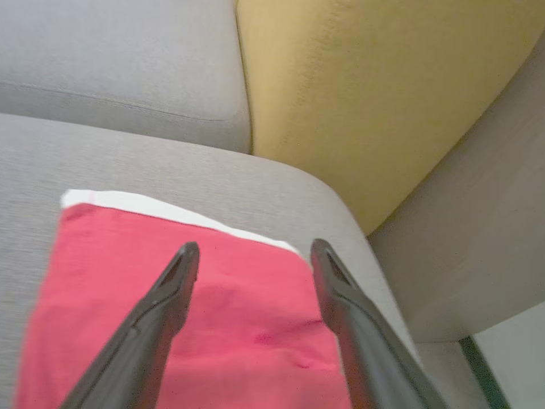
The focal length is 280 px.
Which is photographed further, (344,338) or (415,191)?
(415,191)

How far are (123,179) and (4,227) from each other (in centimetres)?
9.5

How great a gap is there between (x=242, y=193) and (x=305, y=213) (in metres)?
0.07

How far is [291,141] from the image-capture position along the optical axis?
0.43 meters

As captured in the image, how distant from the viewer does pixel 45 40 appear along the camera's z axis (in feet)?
1.31

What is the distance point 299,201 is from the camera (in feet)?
1.08

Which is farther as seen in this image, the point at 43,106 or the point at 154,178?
the point at 43,106

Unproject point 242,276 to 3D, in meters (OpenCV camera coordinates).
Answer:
(-0.023, 0.053, 0.204)

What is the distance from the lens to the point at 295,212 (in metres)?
0.31

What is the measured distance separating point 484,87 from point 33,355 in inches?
21.14

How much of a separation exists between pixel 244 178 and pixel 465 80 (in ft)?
1.03

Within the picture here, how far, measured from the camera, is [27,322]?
137 mm

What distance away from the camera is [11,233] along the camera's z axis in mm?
168

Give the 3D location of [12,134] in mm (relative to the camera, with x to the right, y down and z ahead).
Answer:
(-236, -64, 236)

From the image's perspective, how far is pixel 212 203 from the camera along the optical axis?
10.47 inches

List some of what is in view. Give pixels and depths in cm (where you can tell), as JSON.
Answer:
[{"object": "yellow backrest", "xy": [370, 84], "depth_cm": 37.3}, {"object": "garment", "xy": [114, 283]}]

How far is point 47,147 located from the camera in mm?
240

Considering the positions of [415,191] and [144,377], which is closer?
[144,377]
